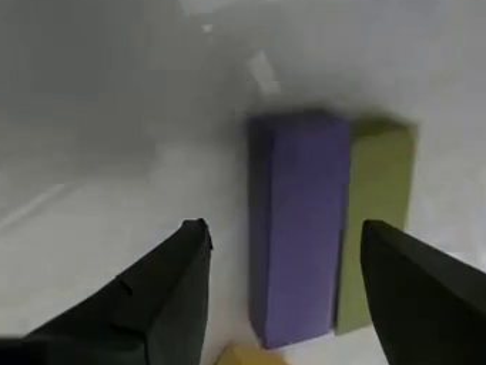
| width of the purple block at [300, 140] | 27mm |
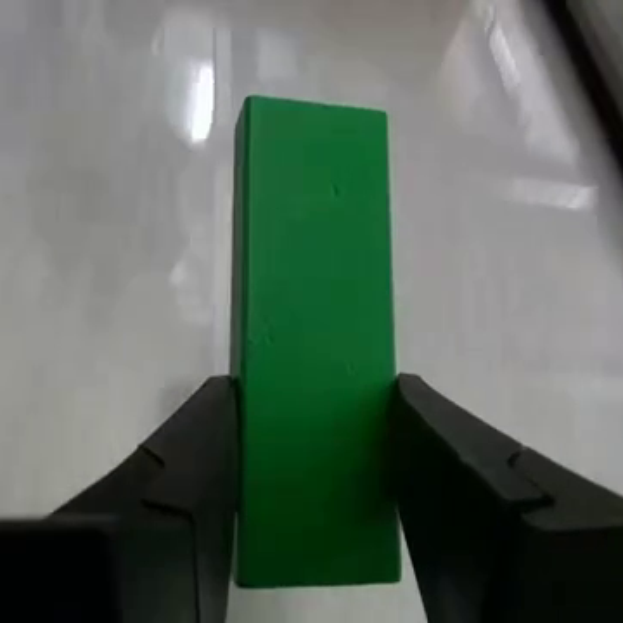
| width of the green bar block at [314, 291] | 26mm |
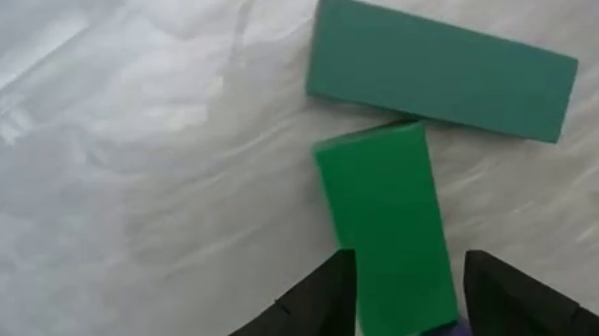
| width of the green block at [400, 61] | 25mm |
